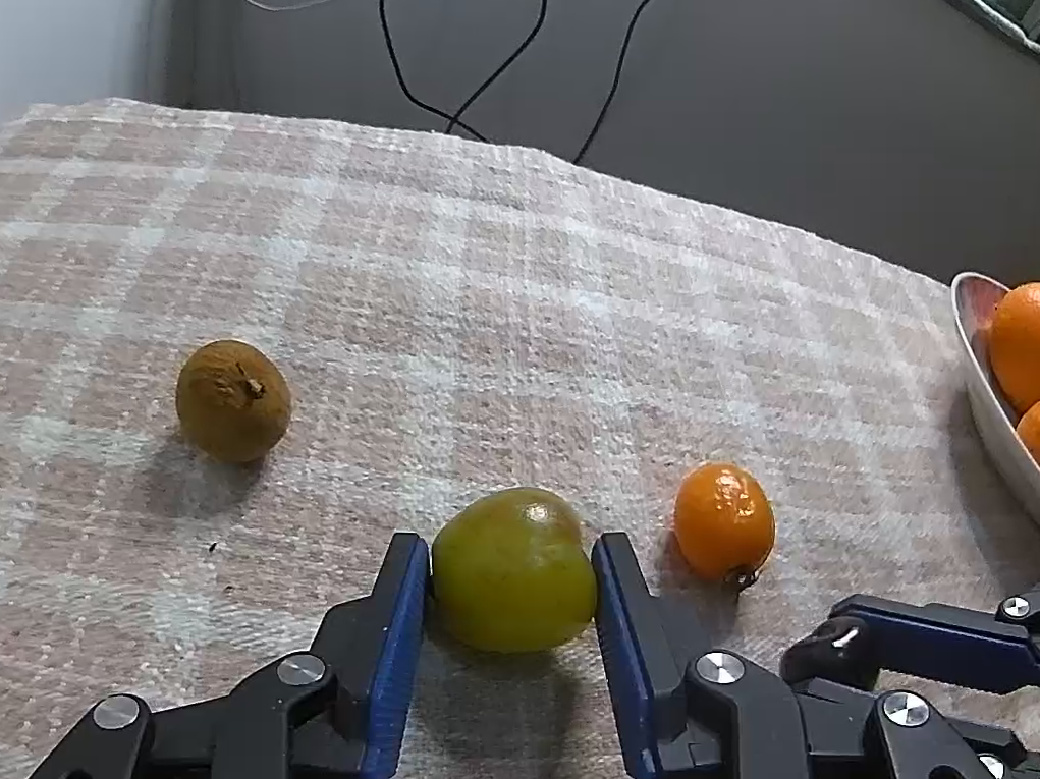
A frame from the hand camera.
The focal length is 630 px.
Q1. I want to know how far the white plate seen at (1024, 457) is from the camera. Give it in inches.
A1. 6.5 in.

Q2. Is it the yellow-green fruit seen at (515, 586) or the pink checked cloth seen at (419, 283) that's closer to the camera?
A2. The yellow-green fruit.

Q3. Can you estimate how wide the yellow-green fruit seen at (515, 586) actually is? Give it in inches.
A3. 1.2 in.

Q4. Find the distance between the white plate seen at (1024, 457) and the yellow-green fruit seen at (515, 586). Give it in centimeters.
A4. 18.9 cm.

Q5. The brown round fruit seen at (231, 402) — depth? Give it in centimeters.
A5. 12.1 cm.

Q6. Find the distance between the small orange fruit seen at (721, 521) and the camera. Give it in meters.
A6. 0.134 m.

